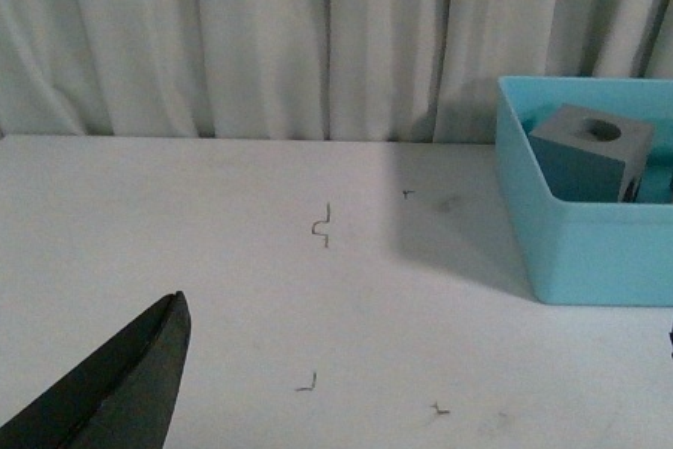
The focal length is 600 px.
### What is the depth gap between the gripper fingertips and the blue box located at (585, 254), along the approach direction only in centimeters?
27.4 centimeters

### Checking alignment with the blue box: does the arm go left or right?
right

